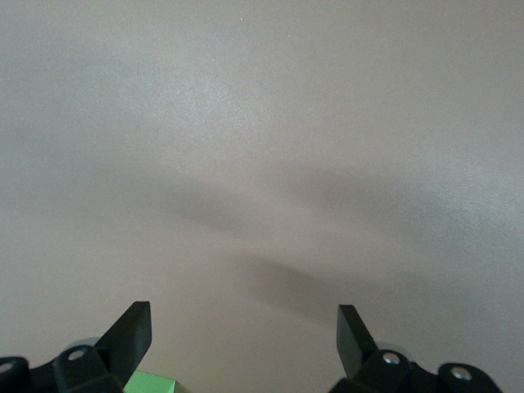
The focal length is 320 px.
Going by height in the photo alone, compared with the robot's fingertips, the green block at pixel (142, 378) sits lower.
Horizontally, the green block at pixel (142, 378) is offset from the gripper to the left.
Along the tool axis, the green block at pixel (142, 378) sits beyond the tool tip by 0.120 metres.
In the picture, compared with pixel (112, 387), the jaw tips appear higher.
